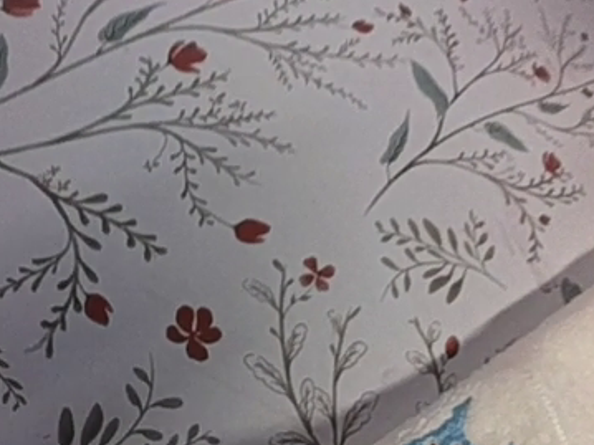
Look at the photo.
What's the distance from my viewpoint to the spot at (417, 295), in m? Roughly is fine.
0.20
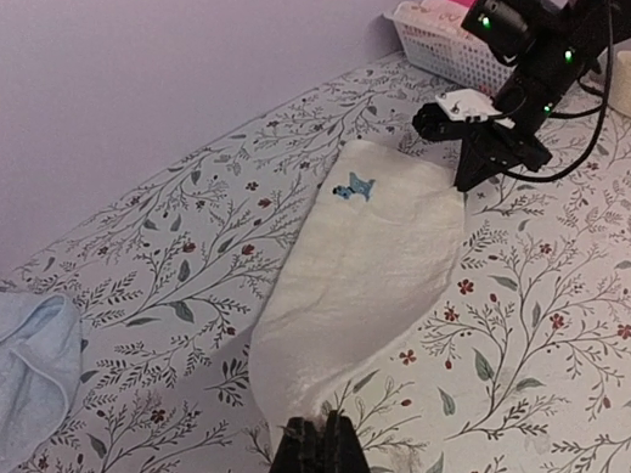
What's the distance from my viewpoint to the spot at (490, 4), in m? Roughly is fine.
0.31
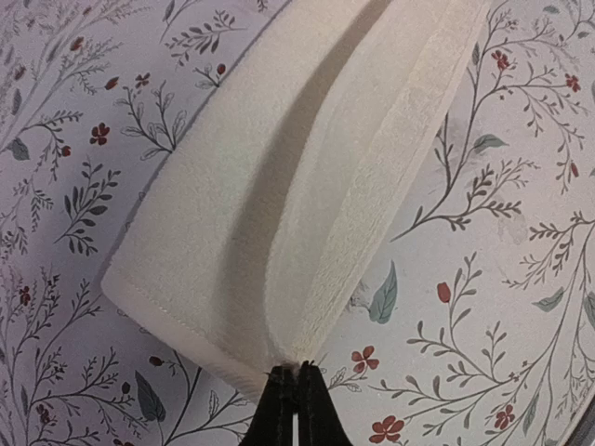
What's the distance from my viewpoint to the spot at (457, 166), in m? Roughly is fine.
0.16
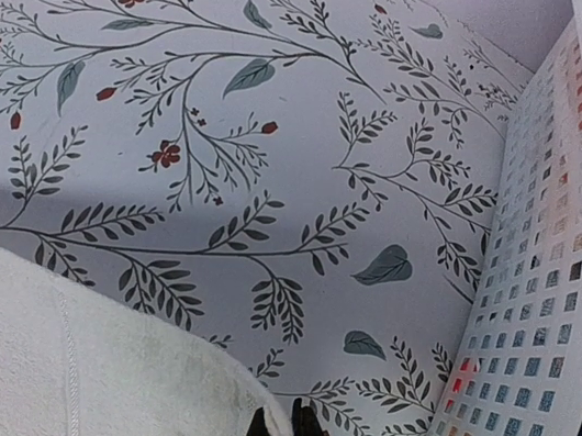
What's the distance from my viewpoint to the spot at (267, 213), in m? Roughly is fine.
0.17
